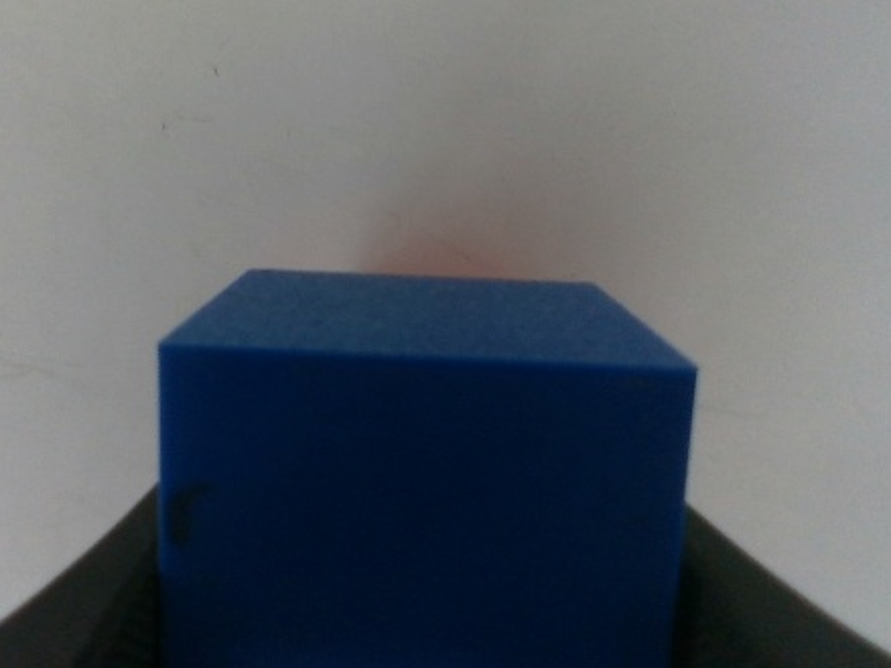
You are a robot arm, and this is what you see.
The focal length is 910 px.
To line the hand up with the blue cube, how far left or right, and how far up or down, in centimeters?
right by 0.1 centimeters and up by 2.2 centimeters
